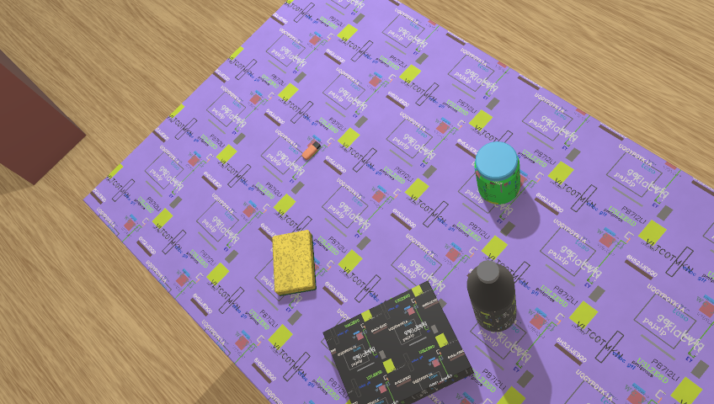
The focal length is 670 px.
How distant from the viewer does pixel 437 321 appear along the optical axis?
1.084m

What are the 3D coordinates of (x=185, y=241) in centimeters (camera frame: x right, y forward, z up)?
(-33.5, 131.9, -7.7)

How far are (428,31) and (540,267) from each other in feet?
1.805

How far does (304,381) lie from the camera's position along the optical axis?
115.1 cm

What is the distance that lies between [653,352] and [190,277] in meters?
0.817

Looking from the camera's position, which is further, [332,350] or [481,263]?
[332,350]

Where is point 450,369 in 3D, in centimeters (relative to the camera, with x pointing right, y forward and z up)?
(14.6, 104.8, -26.1)

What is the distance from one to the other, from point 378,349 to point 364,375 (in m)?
0.047

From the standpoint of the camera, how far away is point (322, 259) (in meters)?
1.235

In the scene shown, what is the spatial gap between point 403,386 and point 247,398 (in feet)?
3.758

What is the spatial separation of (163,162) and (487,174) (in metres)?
0.687

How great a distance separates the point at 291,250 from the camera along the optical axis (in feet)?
4.033

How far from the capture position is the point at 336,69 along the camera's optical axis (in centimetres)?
140.4

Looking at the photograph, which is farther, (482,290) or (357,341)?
(357,341)

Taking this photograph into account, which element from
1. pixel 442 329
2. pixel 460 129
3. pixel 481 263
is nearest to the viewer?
pixel 481 263

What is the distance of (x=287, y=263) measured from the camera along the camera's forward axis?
1.220 m

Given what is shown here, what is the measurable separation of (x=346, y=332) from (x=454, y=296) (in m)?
0.195

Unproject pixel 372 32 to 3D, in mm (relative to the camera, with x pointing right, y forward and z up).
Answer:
(33, 1421, 357)

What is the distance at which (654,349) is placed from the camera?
1.044m

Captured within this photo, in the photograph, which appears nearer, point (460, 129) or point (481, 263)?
point (481, 263)

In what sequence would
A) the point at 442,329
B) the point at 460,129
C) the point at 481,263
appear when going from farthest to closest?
1. the point at 460,129
2. the point at 442,329
3. the point at 481,263

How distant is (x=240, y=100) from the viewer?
142.9cm

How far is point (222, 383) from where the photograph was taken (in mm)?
2115
